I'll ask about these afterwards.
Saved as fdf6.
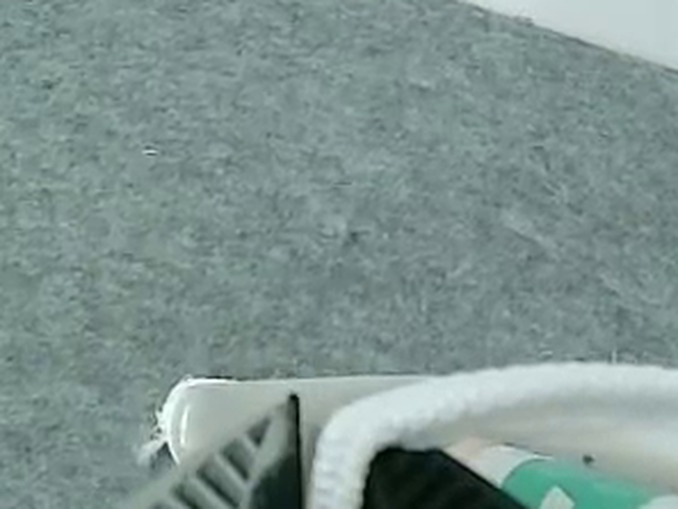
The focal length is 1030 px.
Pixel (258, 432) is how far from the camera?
13.2 centimetres
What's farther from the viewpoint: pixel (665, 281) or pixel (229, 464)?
pixel (665, 281)
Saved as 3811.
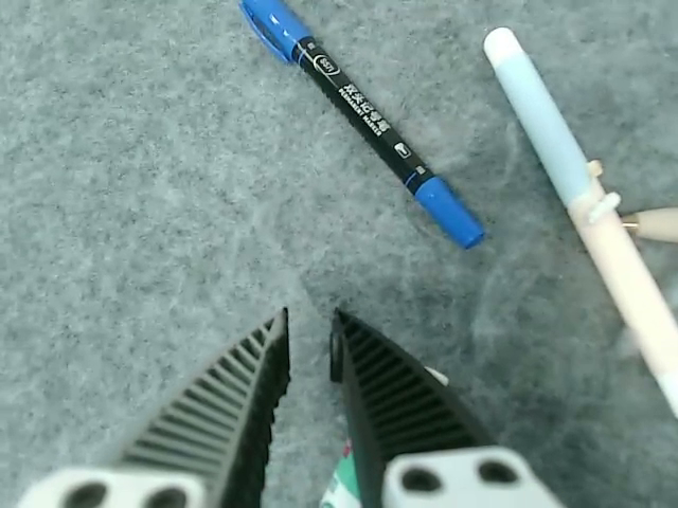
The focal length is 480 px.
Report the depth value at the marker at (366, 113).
15.5 centimetres
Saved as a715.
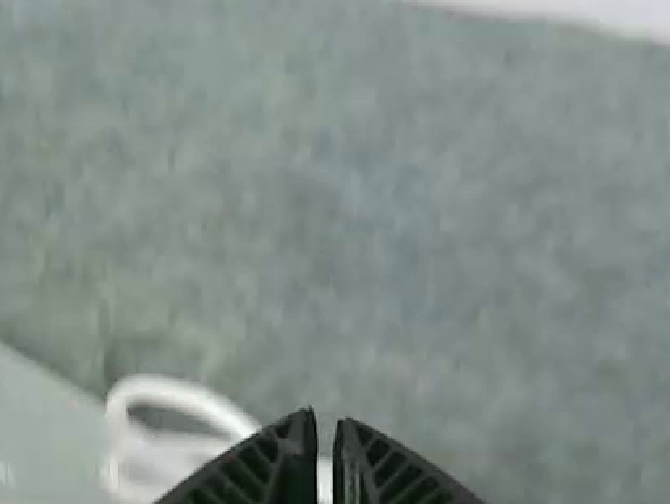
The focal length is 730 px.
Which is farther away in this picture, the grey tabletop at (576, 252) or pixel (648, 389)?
the grey tabletop at (576, 252)
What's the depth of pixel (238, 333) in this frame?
22.5 centimetres
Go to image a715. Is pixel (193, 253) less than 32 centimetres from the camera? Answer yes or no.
yes
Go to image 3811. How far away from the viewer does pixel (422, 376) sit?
10.7 centimetres
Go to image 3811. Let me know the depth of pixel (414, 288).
14.8 centimetres
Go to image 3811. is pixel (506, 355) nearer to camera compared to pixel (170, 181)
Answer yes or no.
yes
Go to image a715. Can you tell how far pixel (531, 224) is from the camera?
26.6 centimetres
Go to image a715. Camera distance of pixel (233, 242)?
25.0 centimetres
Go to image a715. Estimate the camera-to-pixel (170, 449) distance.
19.9 centimetres
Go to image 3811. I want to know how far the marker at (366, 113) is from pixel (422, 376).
8.8 centimetres
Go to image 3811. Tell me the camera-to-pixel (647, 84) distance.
14.9 centimetres
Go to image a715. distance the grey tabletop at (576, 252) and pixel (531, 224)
1.9 centimetres
